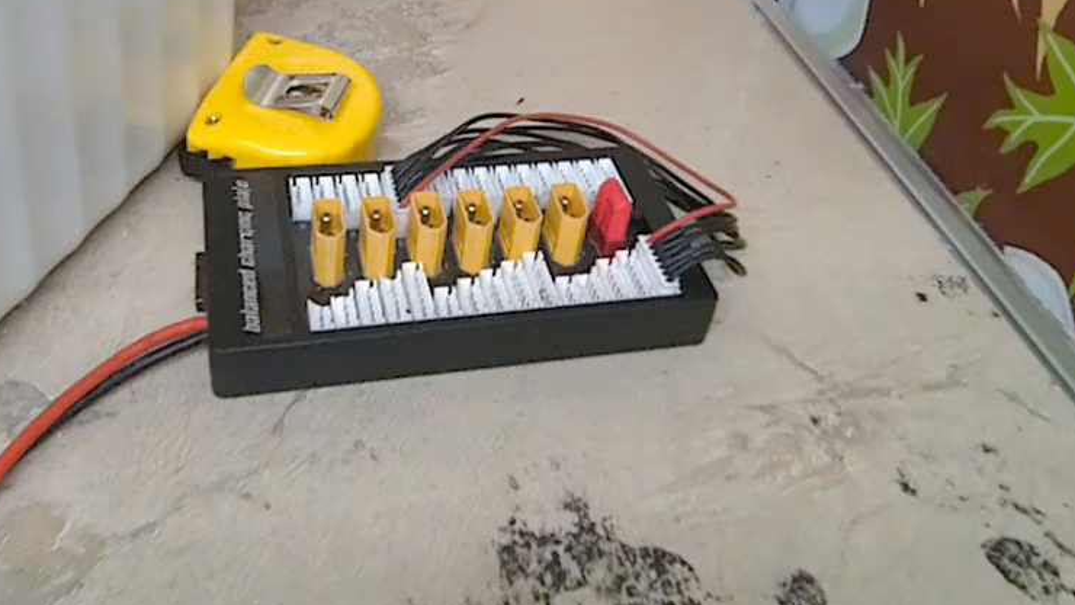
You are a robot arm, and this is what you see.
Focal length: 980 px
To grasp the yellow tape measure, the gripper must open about 53 millimetres.
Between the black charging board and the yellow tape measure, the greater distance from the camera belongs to the yellow tape measure.
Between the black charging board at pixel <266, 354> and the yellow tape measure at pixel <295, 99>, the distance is 90 millimetres.
